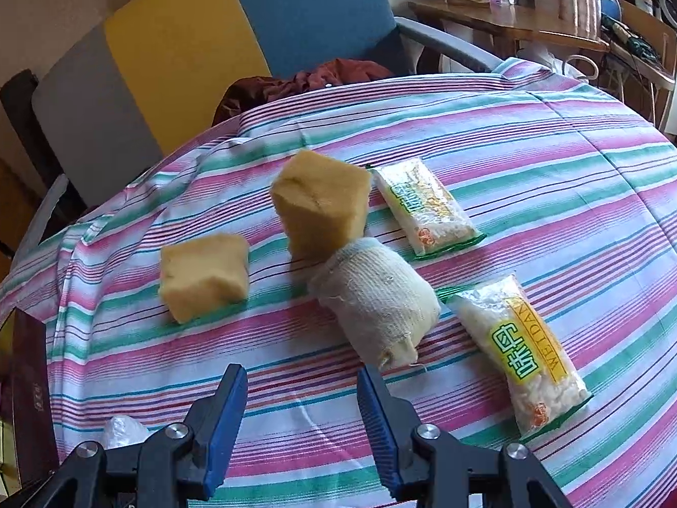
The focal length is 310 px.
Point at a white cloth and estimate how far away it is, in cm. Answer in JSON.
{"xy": [385, 308], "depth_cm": 15.6}
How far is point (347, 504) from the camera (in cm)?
14.0
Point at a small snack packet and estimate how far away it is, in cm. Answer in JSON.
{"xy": [497, 315], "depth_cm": 15.0}
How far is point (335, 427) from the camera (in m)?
0.168
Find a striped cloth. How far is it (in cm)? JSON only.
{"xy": [550, 200], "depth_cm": 19.7}
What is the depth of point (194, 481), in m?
0.062
